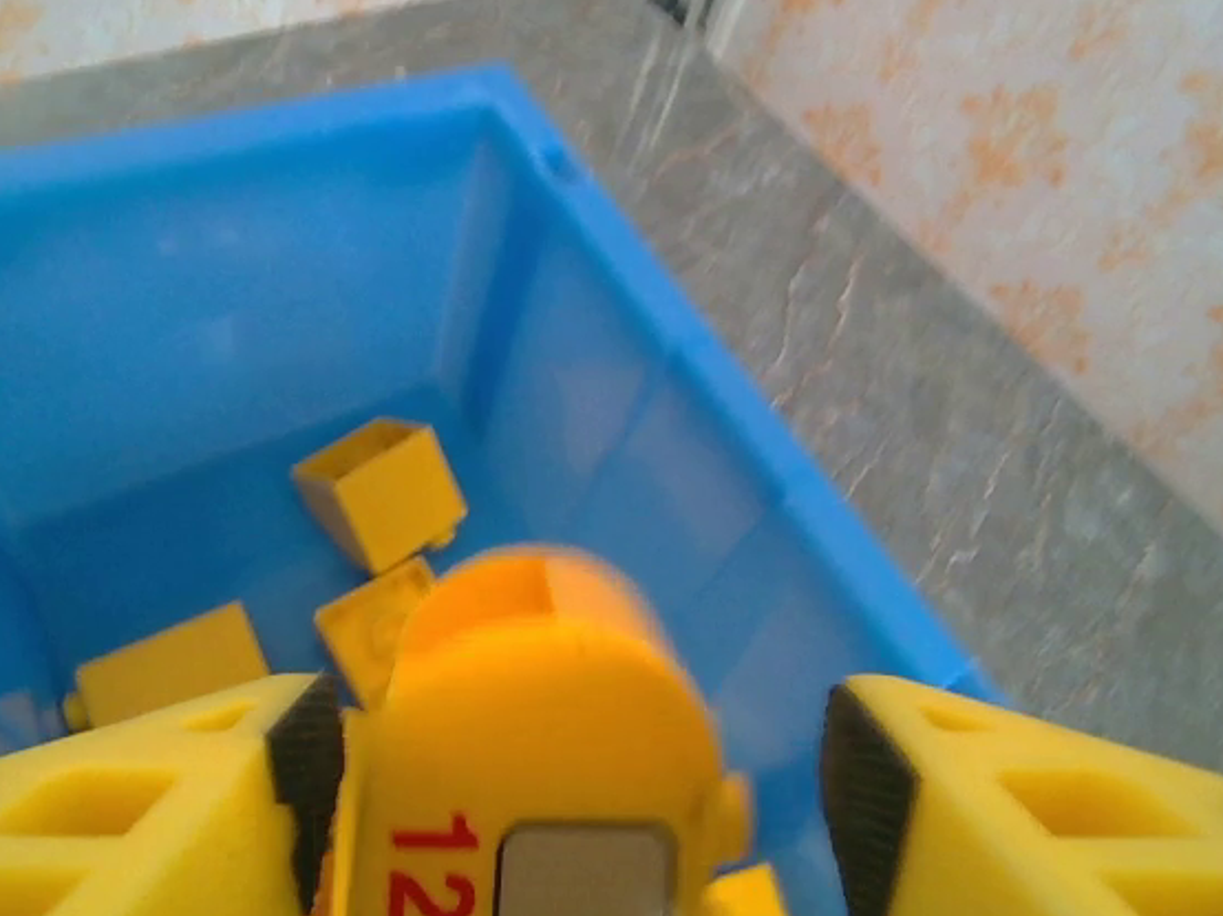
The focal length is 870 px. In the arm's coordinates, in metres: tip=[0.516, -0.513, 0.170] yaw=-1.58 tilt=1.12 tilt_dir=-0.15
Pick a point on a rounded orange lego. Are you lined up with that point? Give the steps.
Rounded orange lego: at (539, 683)
Where the gripper would land, going straight down: (580, 716)
Error right in the image ≈ -0.008 m
Error up in the image ≈ -0.002 m
Image right, in the arm's axes = (cos(yaw), sin(yaw)) = (cos(-1.58), sin(-1.58)) = (-0.009, -1.000)
Image up, in the arm's axes = (-sin(yaw), cos(yaw)) = (1.000, -0.009)
Move = error right * image right + error up * image up = -0.008 * (-0.009, -1.000) + (-0.002) * (1.000, -0.009) = (-0.002, 0.008) m
Target = tip + move = (0.516, -0.513) + (-0.002, 0.008) = (0.514, -0.505) m
Distance to move = sqrt((-0.002)^2 + 0.008^2) = 0.008 m
Lined up (within 0.02 m)? 0.008 < 0.02, so yes
